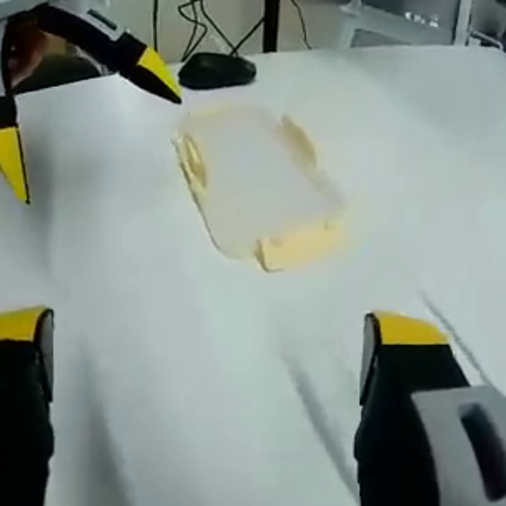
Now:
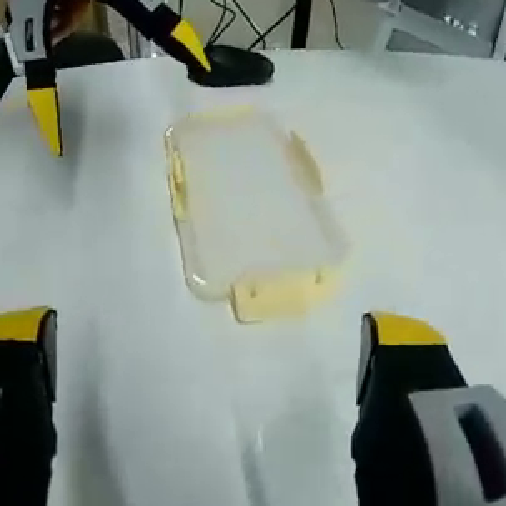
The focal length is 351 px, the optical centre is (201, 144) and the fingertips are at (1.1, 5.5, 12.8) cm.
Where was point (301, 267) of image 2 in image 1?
[311, 221]
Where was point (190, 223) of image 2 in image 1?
[209, 197]
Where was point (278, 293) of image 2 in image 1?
[297, 243]
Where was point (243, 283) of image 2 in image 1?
[267, 237]
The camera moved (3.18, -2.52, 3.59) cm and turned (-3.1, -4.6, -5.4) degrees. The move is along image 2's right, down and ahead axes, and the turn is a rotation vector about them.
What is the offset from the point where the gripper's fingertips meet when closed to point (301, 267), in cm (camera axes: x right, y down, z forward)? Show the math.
Match in image 1: (311, 221)
Lens distortion: too large to triangulate
Estimated depth ~ 20.9 cm
Right of the camera ~ 6.4 cm
Down from the camera ~ 7.9 cm
Offset = (right, down, depth) - fingertips = (6.4, 7.9, 20.9) - (1.1, 5.5, 12.8) = (5.3, 2.4, 8.1) cm
Between the fingers? no
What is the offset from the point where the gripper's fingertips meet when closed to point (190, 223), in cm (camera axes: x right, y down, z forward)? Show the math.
Match in image 1: (209, 197)
Lens distortion: small
Without the rotation = (209, 197) rotated by (3.1, 4.6, 5.4) degrees = (233, 180)
Parallax in x = 233 - 190 = 43 px
Pixels from centre = 233 - 201 = 32 px
Depth = (focal length * move right - pixels from centre * move ahead) / parallax = (351 * 3.18 - 32 * 3.59) / 43 = (1116.18 - 114.88) / 43 = 1001.3 / 43 = 23.3 cm
Right of the camera ~ -0.8 cm
Down from the camera ~ 5.4 cm
Offset = (right, down, depth) - fingertips = (-0.8, 5.4, 23.3) - (1.1, 5.5, 12.8) = (-1.9, -0.1, 10.5) cm
Between the fingers? no
